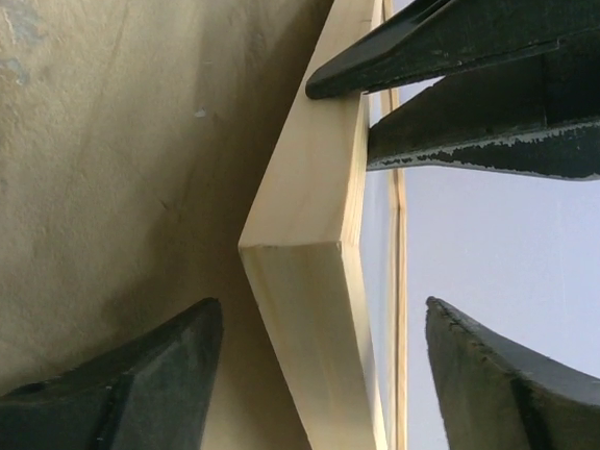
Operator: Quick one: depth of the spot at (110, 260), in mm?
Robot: approximately 132 millimeters
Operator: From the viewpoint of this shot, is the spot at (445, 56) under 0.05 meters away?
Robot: no
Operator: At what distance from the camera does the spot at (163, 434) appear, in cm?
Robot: approximately 9.3 centimeters
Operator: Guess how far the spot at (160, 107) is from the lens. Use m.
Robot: approximately 0.154 meters
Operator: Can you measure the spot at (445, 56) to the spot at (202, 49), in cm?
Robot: approximately 10.6 centimeters
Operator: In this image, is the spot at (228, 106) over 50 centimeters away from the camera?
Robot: no
